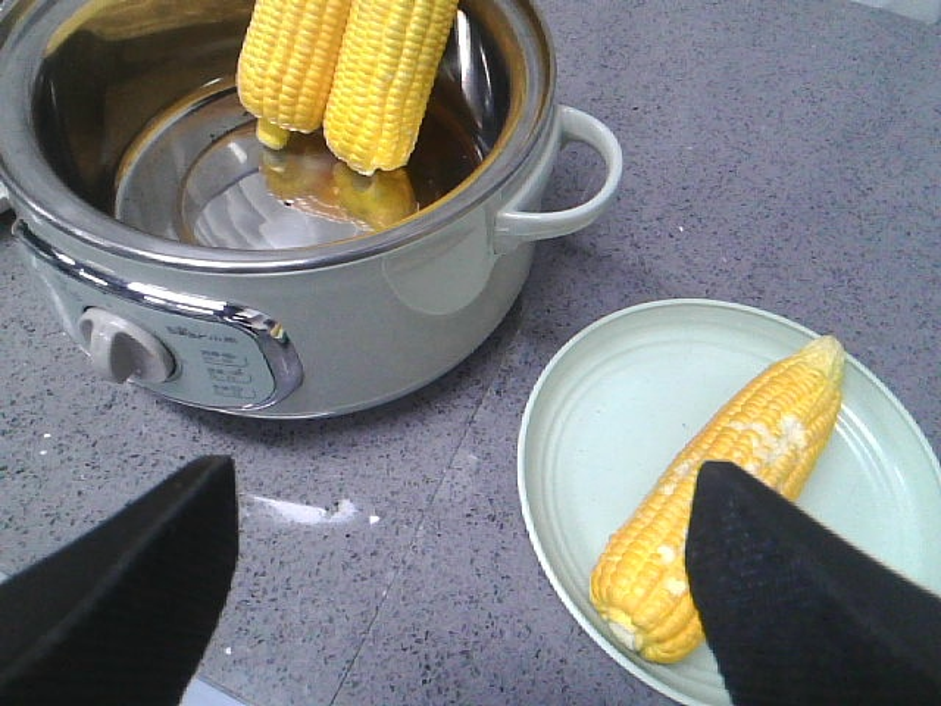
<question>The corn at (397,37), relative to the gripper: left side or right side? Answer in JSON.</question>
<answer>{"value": "left"}</answer>
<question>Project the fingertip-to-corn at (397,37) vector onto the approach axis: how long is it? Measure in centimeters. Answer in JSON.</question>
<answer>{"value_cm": 26.0}</answer>
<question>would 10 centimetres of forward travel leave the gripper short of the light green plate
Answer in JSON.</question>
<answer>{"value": true}</answer>
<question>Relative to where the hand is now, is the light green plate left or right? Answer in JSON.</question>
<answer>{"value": "right"}</answer>
